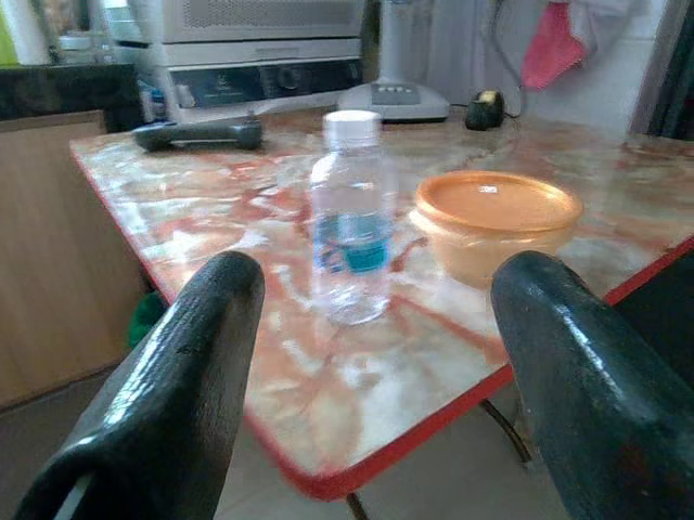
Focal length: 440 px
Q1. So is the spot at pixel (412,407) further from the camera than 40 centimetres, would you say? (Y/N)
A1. N

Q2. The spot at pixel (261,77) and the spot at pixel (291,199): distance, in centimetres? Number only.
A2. 74.5

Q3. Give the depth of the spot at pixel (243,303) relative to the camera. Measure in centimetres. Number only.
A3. 8.9

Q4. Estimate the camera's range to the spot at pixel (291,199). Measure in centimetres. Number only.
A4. 51.4

